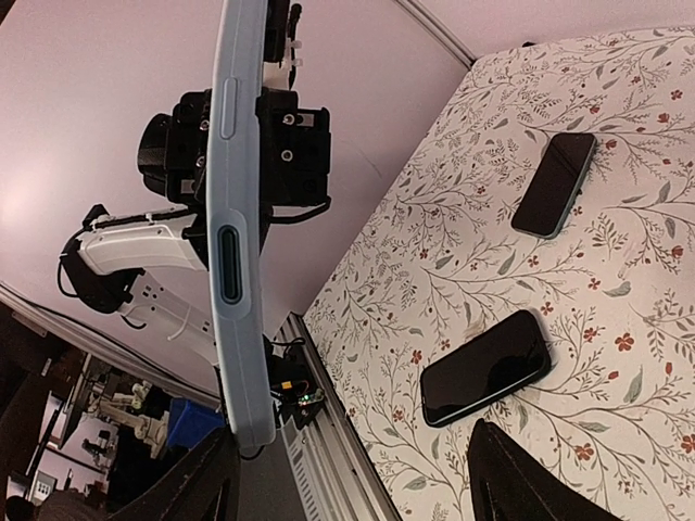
1. Taking the surface at (315, 170) as the closer one, how much farther is the surface at (355, 264)? Round it.
48 centimeters.
2. Taking the surface at (352, 465) as the closer one, how much farther is the surface at (529, 53)? Round it.
12 centimeters.
3. Give me the range from the camera to the surface at (333, 344). Round it.
62 centimeters.
4. How far away does the surface at (532, 43) sit from the point where this was shot? Round it.
57 centimeters.
5. How far away does the surface at (47, 221) sit from the point where this was shot? Round it.
59 centimeters.
